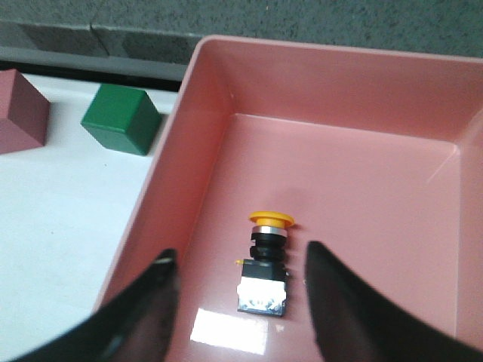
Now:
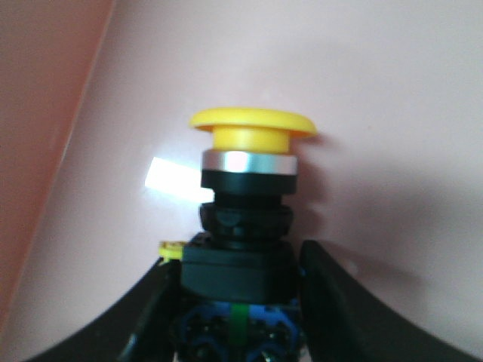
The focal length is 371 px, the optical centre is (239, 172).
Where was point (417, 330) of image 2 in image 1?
on the gripper
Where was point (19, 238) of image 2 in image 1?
hidden
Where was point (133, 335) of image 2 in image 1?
on the gripper
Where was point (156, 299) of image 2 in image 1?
on the gripper
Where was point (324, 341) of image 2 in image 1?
on the gripper
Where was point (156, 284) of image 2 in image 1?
on the gripper
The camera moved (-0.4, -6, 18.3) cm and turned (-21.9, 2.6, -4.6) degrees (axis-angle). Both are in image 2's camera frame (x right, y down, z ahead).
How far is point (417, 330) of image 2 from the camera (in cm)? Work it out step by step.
Match in image 1: it moves with the camera, so can't triangulate
Estimated depth: about 6.9 cm
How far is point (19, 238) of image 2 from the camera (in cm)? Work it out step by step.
Match in image 1: hidden, so can't triangulate
Estimated depth: about 12.8 cm
